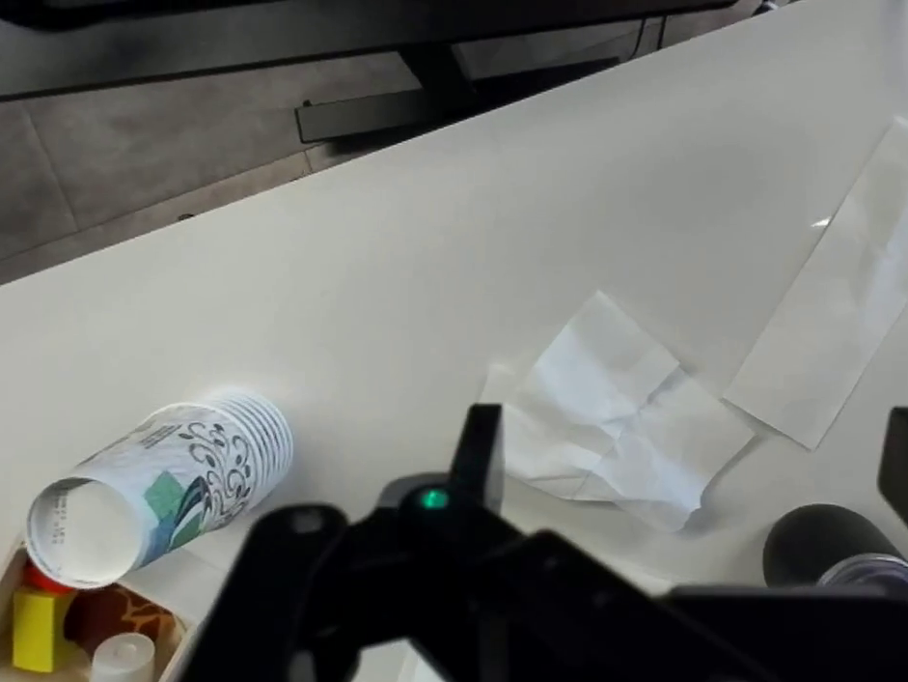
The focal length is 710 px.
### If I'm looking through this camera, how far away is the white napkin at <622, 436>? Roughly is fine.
Approximately 21 in

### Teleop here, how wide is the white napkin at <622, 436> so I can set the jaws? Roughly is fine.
Approximately 6 in

